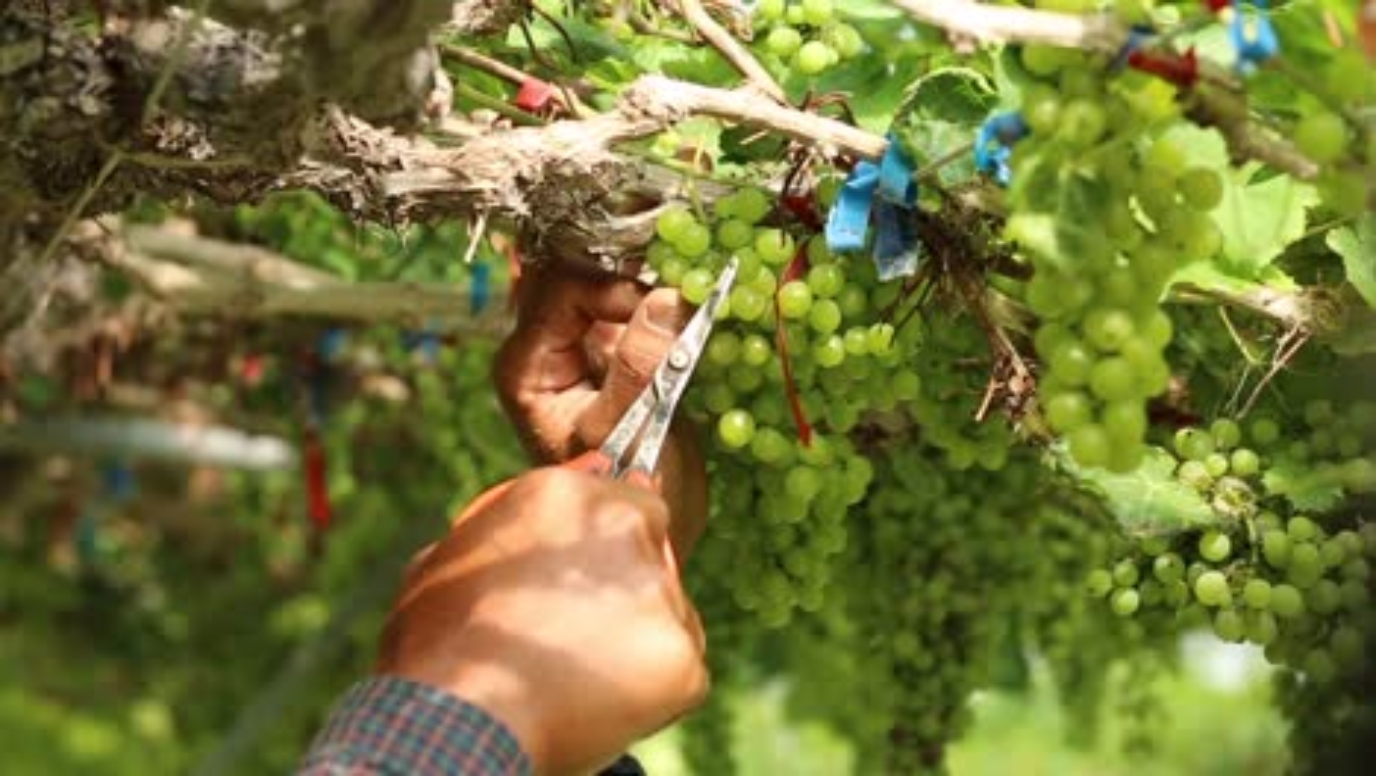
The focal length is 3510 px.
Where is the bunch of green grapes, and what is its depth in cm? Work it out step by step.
Pixel: (760, 395)
Edge pixels: (760, 192), (804, 606)
Apparent size = √((804 − 760)² + (606 − 192)²) = 416 px
Real size ≈ 19.0 cm
Depth = focal length × real size / apparent size = 3510 × 19.0 / 416 = 160.3 cm
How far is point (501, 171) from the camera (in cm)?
156.2
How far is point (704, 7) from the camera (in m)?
1.669
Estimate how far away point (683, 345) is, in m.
1.553
